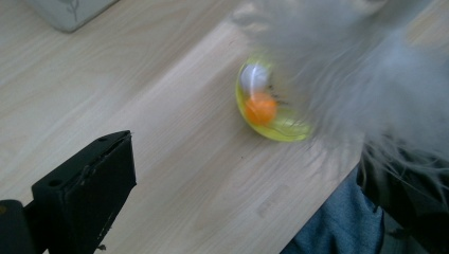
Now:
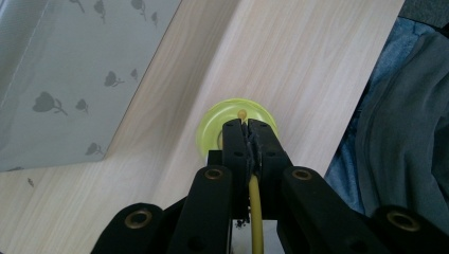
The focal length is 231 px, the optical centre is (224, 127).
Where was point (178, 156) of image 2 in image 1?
[179, 70]
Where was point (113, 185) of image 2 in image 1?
[70, 72]
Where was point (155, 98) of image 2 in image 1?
out of view
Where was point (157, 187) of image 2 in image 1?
[131, 98]
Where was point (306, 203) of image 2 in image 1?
on the gripper
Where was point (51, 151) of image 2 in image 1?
out of view
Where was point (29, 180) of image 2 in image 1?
out of view
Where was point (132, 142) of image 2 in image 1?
[125, 29]
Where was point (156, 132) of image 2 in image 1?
[162, 30]
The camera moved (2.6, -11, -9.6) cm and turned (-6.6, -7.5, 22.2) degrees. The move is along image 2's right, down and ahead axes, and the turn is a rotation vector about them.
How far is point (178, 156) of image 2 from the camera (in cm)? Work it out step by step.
Same point in image 1: (179, 70)
Lens distortion: small
Corrected for the turn = (179, 70) rotated by (6.6, 7.5, -22.2) degrees = (185, 59)
Disparity in y = 59 - 156 = -97 px
Pixels from centre = 59 - 127 = -68 px
Depth = (focal length × move down - pixels from centre × move ahead) / disparity = (231 × (-11) - (-68) × (-9.6)) / (-97) = (-2541 - 652.8) / (-97) = -3193.8 / (-97) = 32.9 cm
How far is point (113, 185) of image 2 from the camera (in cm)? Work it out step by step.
Same point in image 1: (70, 72)
Lens distortion: small
Corrected for the turn = (70, 72) rotated by (6.6, 7.5, -22.2) degrees = (94, 103)
Disparity in y = 103 - 185 = -82 px
Pixels from centre = 103 - 127 = -24 px
Depth = (focal length × move down - pixels from centre × move ahead) / disparity = (231 × (-11) - (-24) × (-9.6)) / (-82) = (-2541 - 230.4) / (-82) = -2771.4 / (-82) = 33.8 cm
